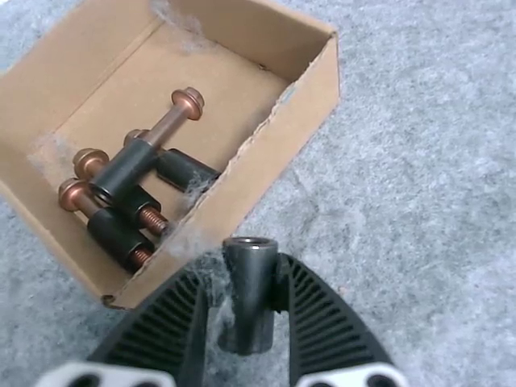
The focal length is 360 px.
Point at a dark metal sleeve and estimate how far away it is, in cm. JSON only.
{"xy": [250, 257], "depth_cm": 11.5}
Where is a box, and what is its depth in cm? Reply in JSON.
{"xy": [97, 81], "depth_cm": 25.4}
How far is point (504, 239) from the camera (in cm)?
16.0
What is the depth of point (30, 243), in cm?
21.9
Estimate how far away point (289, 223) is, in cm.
18.7
